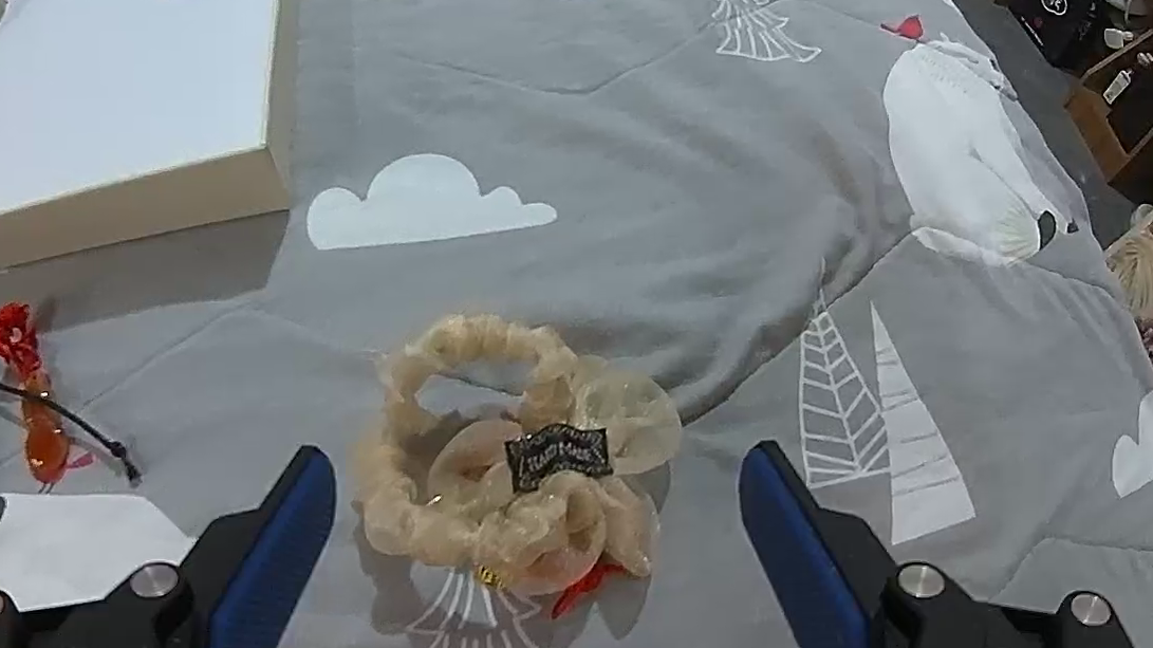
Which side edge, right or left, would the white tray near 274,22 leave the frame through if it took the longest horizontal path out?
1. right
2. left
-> 1
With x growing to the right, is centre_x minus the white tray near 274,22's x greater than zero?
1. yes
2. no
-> 1
